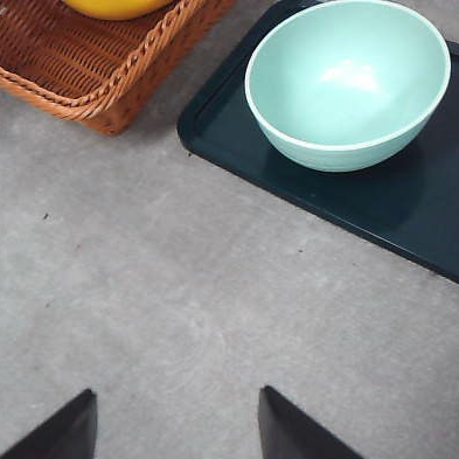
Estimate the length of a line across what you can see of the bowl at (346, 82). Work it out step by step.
Actual size ≈ 11.8 cm
Edge pixels: (259, 127), (441, 36)
Size in pixels = √((441 - 259)² + (127 - 36)²) = 203 px
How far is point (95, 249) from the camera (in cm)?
38.7
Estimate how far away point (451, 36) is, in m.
0.39
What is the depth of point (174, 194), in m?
0.39
